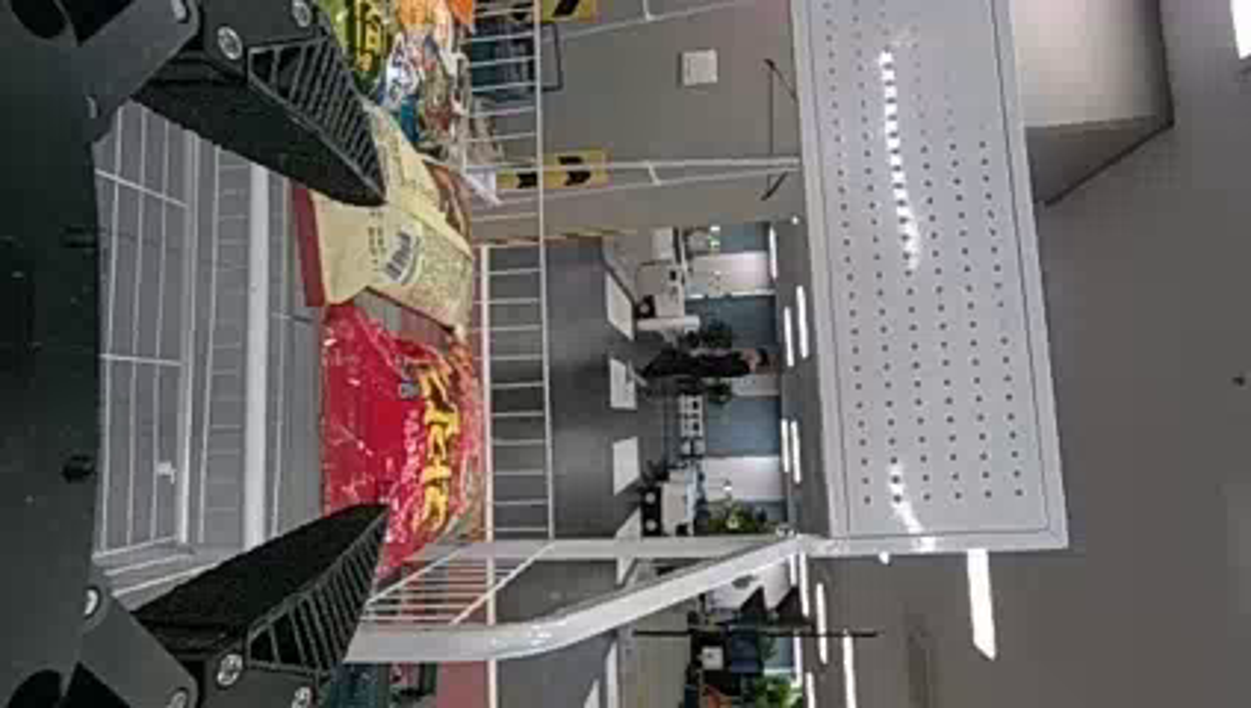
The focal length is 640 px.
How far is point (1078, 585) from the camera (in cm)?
270.7
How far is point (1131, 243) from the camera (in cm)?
225.8
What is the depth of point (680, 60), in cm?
230.9
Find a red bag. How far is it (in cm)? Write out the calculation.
Pixel: (402, 405)
Opposite edges: (402, 340), (402, 561)
Size in pixels = 561 − 340 = 221 px
Real size ≈ 14.2 cm
Depth = focal length × real size ÷ size in pixels = 640 × 14.2 ÷ 221 = 41.1 cm
